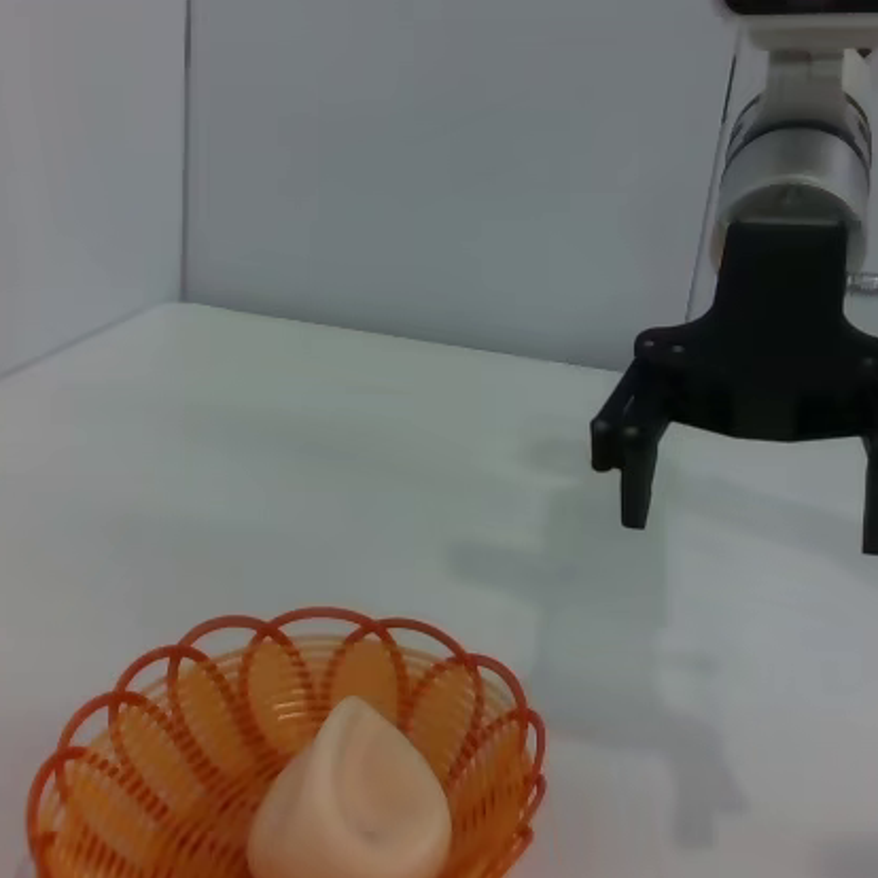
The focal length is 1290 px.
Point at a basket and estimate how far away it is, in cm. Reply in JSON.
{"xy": [157, 686], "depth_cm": 41.8}
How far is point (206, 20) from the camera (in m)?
0.926
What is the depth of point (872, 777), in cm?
49.0
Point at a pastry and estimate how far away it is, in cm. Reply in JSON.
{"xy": [346, 823], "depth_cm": 34.7}
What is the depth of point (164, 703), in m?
0.410
